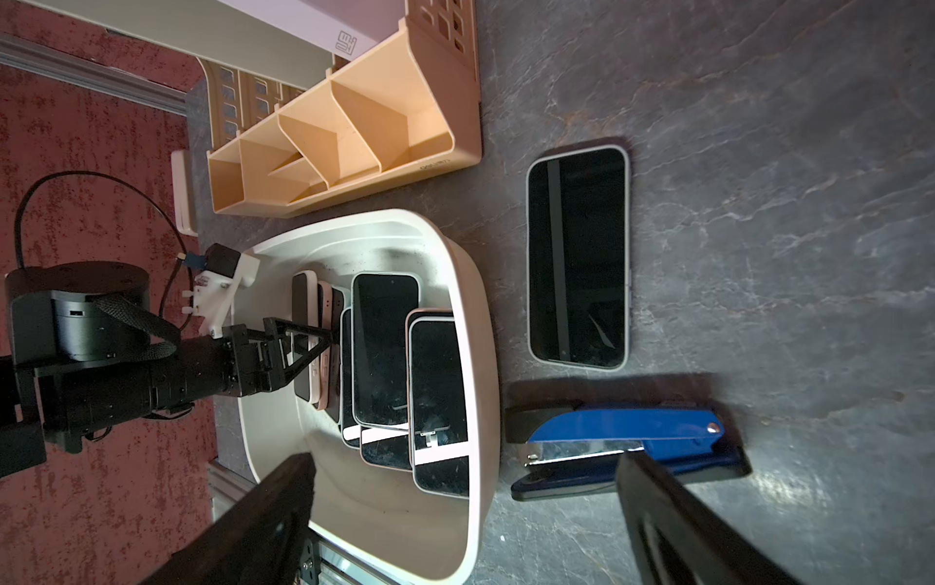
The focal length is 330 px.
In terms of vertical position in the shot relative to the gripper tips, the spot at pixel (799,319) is further up.
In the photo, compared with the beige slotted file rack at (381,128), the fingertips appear lower.
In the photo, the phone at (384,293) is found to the left of the gripper.
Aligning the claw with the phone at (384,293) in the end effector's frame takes 79 mm left and 63 mm down.
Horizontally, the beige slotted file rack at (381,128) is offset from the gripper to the left.
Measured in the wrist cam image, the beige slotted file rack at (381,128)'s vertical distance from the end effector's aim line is 74 mm up.
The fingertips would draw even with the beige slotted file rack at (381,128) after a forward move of 266 mm.
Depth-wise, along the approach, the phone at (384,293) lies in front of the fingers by 225 mm.
